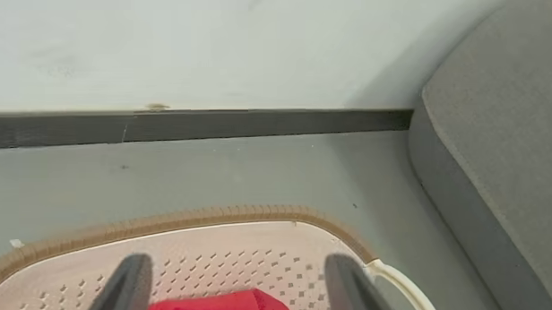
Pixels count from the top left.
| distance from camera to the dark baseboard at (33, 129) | 43.5 cm |
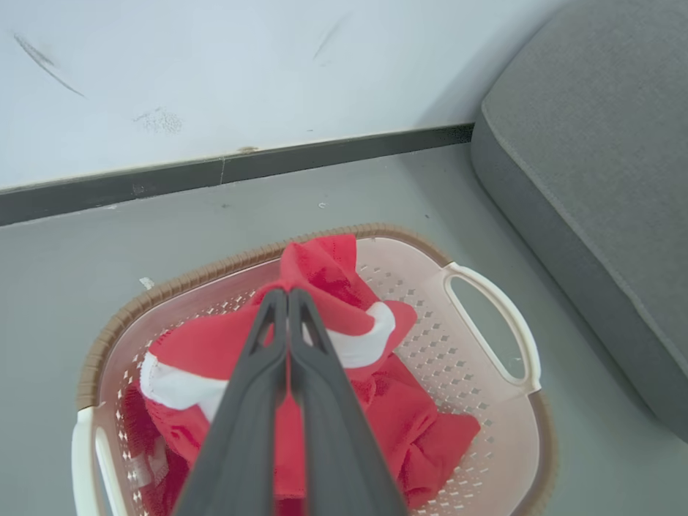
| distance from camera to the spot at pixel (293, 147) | 48.2 cm |
